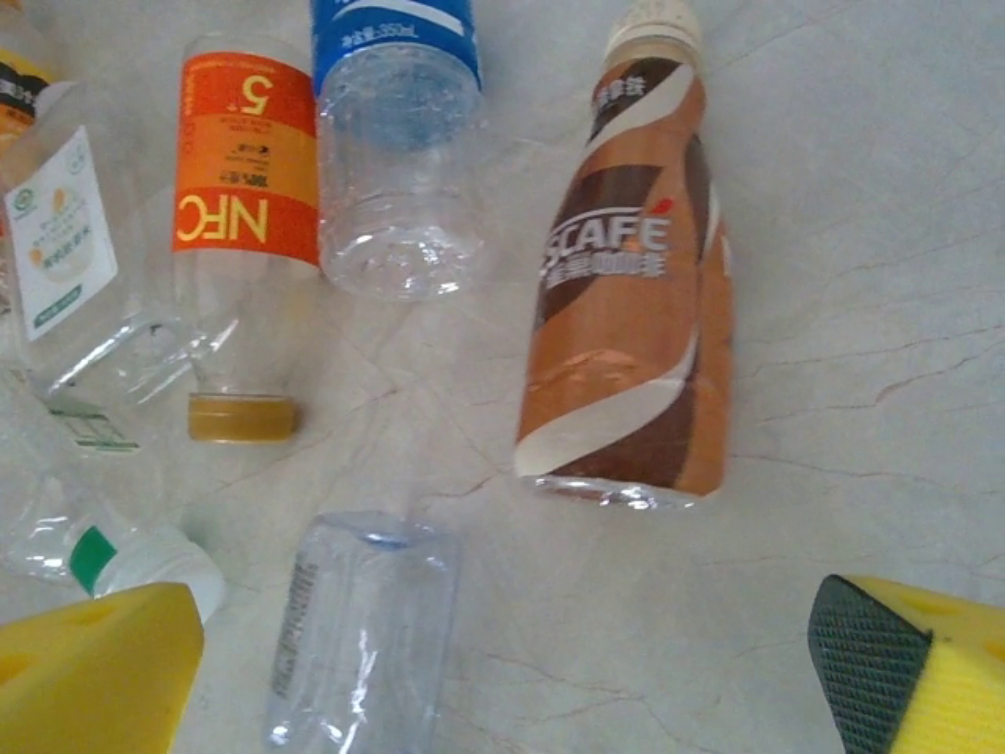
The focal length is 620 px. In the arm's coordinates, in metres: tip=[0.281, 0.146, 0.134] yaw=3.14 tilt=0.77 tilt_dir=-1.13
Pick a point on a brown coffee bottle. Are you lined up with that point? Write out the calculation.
Brown coffee bottle: at (632, 291)
Spot straight below the gripper: (646, 558)
Gap right in the picture ≈ 0.012 m (measured in the arm's xy plane; from this camera angle, the point appears left of the landing spot)
Gap up in the picture ≈ 0.070 m
Picture right, in the arm's axes = (cos(yaw), sin(yaw)) = (cos(3.14), sin(3.14)) = (-1.000, 0.002)
Picture up, in the arm's axes = (-sin(yaw), cos(yaw)) = (-0.002, -1.000)
Move = gap right · picture right + gap up · picture up = 0.012 · (-1.000, 0.002) + 0.070 · (-0.002, -1.000) = (-0.012, -0.070) m
Target = tip + move = (0.281, 0.146) + (-0.012, -0.070) = (0.269, 0.076) m
Length of the move = √((-0.012)² + (-0.070)²) = 0.071 m
Lined up (within 0.02 m)? 0.071 ≥ 0.02, so no
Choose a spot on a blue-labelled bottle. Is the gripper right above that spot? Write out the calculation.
Blue-labelled bottle: at (393, 150)
Spot straight below the gripper: (646, 558)
Gap right in the picture ≈ -0.075 m
Gap up in the picture ≈ 0.146 m
Picture right, in the arm's axes = (cos(yaw), sin(yaw)) = (cos(3.14), sin(3.14)) = (-1.000, 0.002)
Picture up, in the arm's axes = (-sin(yaw), cos(yaw)) = (-0.002, -1.000)
Move = gap right · picture right + gap up · picture up = -0.075 · (-1.000, 0.002) + 0.146 · (-0.002, -1.000) = (0.075, -0.146) m
Target = tip + move = (0.281, 0.146) + (0.075, -0.146) = (0.356, 0.000) m
Length of the move = √(0.075² + (-0.146)²) = 0.164 m
Lined up (within 0.02 m)? 0.164 ≥ 0.02, so no
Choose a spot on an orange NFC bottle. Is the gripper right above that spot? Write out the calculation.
Orange NFC bottle: at (239, 220)
Spot straight below the gripper: (646, 558)
Gap right in the picture ≈ -0.132 m
Gap up in the picture ≈ 0.123 m
Picture right, in the arm's axes = (cos(yaw), sin(yaw)) = (cos(3.14), sin(3.14)) = (-1.000, 0.002)
Picture up, in the arm's axes = (-sin(yaw), cos(yaw)) = (-0.002, -1.000)
Move = gap right · picture right + gap up · picture up = -0.132 · (-1.000, 0.002) + 0.123 · (-0.002, -1.000) = (0.132, -0.123) m
Target = tip + move = (0.281, 0.146) + (0.132, -0.123) = (0.413, 0.023) m
Length of the move = √(0.132² + (-0.123)²) = 0.180 m
Lined up (within 0.02 m)? 0.180 ≥ 0.02, so no
